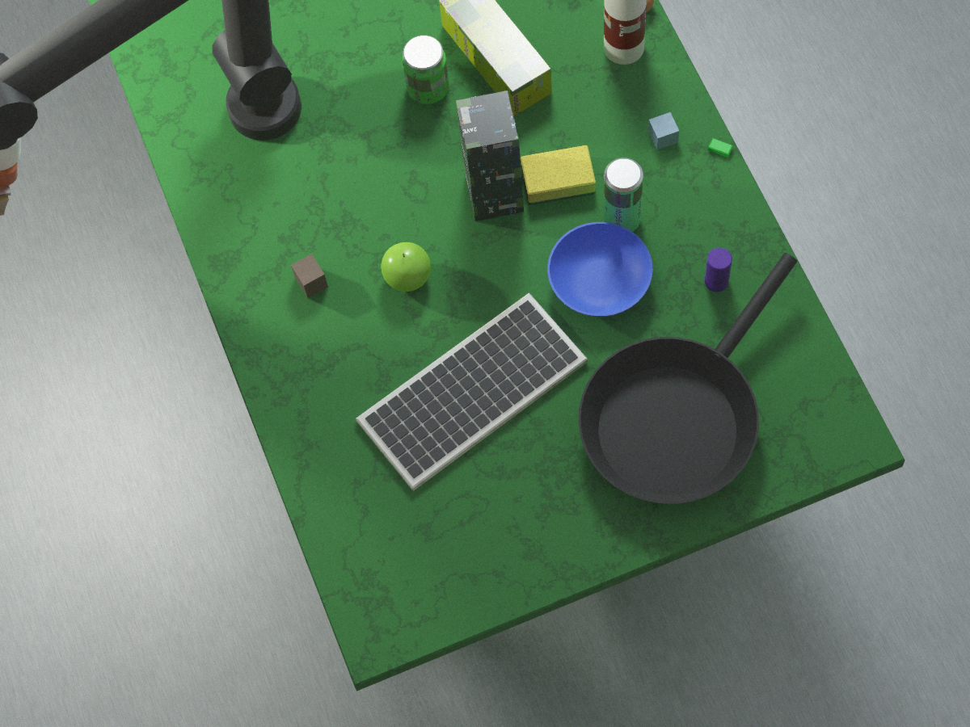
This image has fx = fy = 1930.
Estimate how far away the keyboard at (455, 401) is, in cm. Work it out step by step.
True span ≈ 29.9 cm
Endpoints: (384, 454), (558, 326)
Span in pixels = sqrt((558 - 384)^2 + (454 - 326)^2) = 216 px
Depth = focal length * true span / span in pixels = 1930 * 29.9 / 216 = 267.2 cm
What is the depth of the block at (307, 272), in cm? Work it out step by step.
True span ≈ 5.1 cm
Endpoints: (301, 260), (318, 292)
Span in pixels = sqrt((318 - 301)^2 + (292 - 260)^2) = 36 px
Depth = focal length * true span / span in pixels = 1930 * 5.1 / 36 = 273.4 cm
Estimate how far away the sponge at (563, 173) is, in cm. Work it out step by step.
True span ≈ 9.8 cm
Endpoints: (524, 181), (591, 169)
Span in pixels = sqrt((591 - 524)^2 + (181 - 169)^2) = 68 px
Depth = focal length * true span / span in pixels = 1930 * 9.8 / 68 = 278.1 cm
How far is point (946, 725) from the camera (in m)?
3.038
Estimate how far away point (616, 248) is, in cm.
271.7
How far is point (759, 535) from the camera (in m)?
3.178
